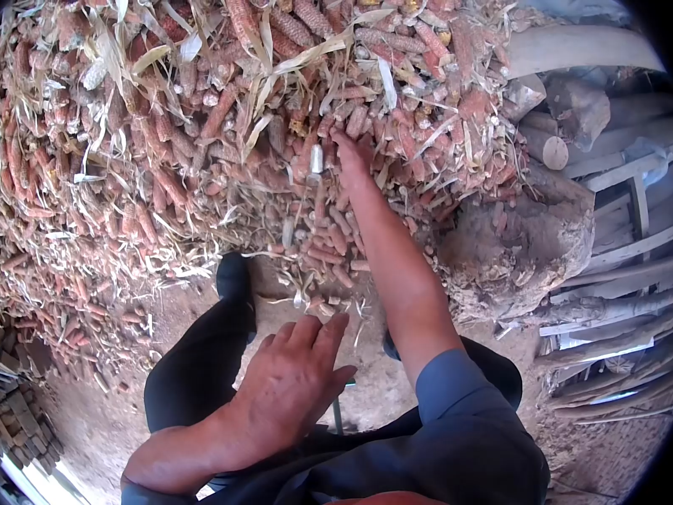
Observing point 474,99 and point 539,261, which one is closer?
point 474,99

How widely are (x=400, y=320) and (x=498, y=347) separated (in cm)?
89.3

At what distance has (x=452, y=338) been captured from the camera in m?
0.279

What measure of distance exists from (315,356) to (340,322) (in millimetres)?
48

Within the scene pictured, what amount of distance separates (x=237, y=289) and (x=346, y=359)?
1.344 feet

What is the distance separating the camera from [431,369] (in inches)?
9.92

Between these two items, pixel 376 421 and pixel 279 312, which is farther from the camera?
pixel 376 421

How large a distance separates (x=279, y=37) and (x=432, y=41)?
241 millimetres

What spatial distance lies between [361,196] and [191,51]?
1.163 ft

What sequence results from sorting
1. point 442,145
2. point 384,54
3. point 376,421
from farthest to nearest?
point 376,421
point 442,145
point 384,54

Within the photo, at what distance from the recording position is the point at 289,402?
0.627ft

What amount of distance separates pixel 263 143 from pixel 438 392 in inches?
19.20

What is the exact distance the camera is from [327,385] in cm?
21.2

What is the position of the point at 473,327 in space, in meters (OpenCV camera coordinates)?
(0.544, 0.291, 0.890)

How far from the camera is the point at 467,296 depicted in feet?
2.265

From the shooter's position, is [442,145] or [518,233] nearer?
[442,145]

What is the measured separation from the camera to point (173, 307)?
0.681 metres

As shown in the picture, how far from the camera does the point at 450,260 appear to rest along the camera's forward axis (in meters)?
0.666

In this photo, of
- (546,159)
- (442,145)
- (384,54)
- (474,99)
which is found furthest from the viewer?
(546,159)

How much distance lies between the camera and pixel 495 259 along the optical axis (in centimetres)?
53.1

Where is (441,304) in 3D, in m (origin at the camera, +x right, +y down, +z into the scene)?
(0.142, 0.069, 0.322)

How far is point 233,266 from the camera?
67.7 centimetres

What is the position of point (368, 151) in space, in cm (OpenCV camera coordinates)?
(6.6, -20.0, 48.4)
